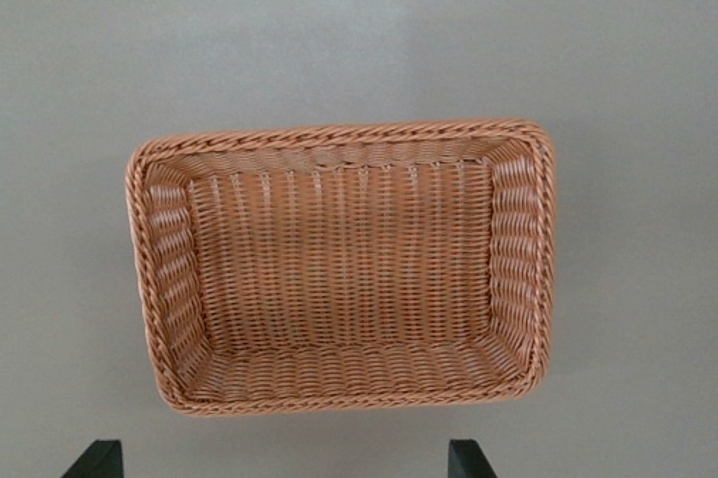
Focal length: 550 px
Q: how far are the fingertips from the brown basket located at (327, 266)?
a. 13.9in
b. 8.5in
c. 22.7in
Answer: a
